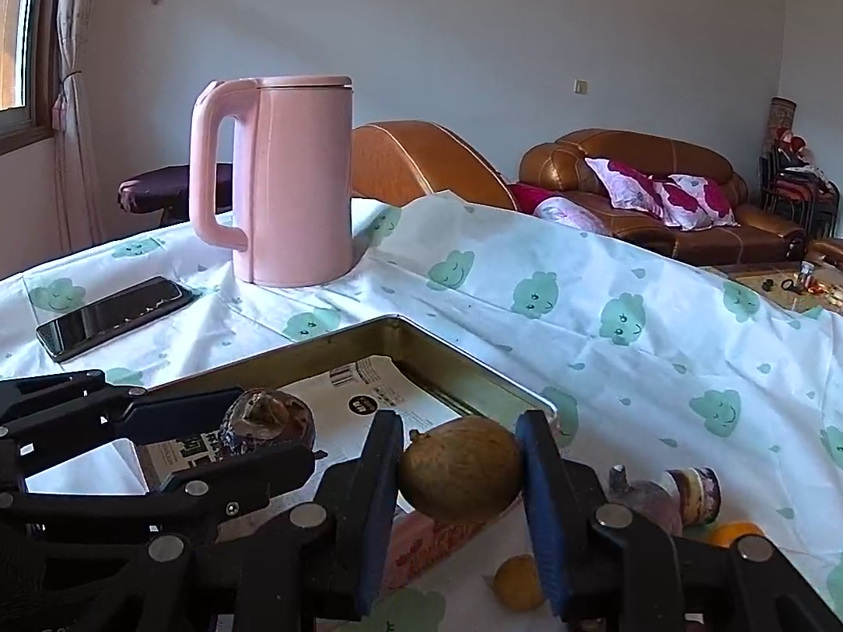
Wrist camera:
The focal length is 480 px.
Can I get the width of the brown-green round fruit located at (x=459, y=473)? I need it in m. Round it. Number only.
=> 0.03
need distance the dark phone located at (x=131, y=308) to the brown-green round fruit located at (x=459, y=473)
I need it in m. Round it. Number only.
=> 0.42
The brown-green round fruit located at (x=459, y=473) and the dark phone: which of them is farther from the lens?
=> dark phone
